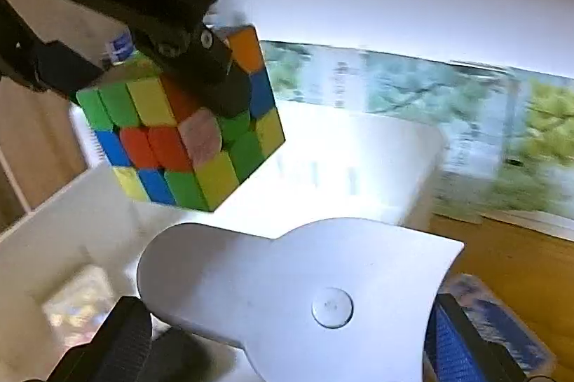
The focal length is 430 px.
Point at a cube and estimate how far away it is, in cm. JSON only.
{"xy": [184, 140], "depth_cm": 13.8}
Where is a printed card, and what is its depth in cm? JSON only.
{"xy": [79, 301], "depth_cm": 28.6}
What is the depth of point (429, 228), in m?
0.347
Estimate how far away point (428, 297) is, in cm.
10.4
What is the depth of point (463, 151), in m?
0.426
